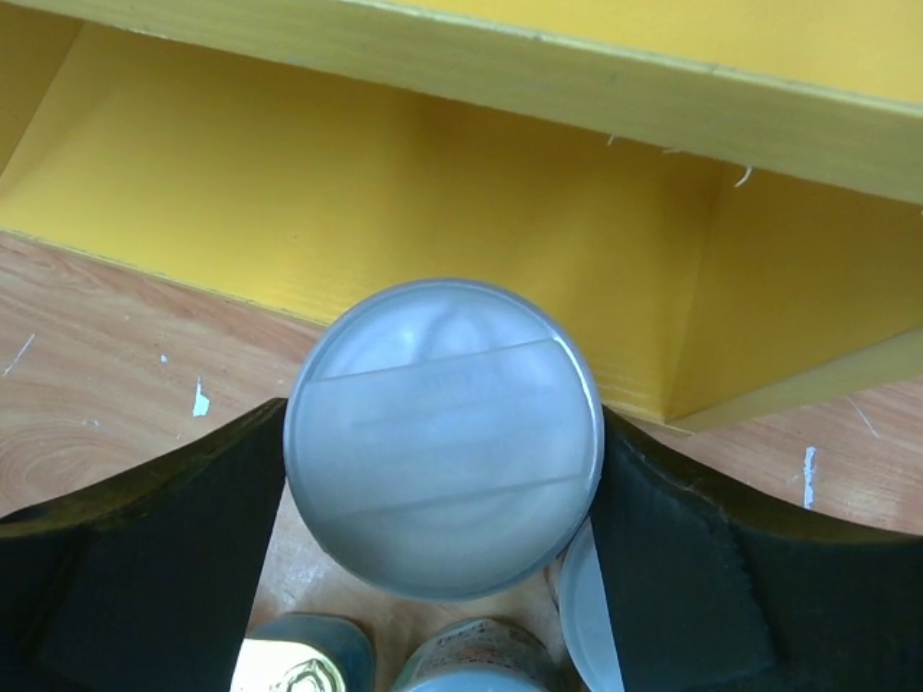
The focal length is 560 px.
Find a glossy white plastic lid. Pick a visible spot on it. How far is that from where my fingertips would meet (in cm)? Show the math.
Where the fingertips would meet: pixel (433, 416), depth ≈ 14.9 cm
Glossy white plastic lid: pixel (443, 417), depth ≈ 11.2 cm
Ahead = object depth − fingertip depth = 11.2 − 14.9 = -3.7 cm
Right of the fingertips ≈ 0.4 cm
Down from the fingertips ≈ -0.5 cm
Total distance = √(ahead² + right² + down²) = √((-3.7)² + 0.4² + (-0.5)²) = 3.8 cm
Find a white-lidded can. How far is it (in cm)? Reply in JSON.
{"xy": [476, 655], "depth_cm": 16.3}
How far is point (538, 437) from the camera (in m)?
0.11
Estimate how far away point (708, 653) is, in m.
0.07
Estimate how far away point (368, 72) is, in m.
0.07
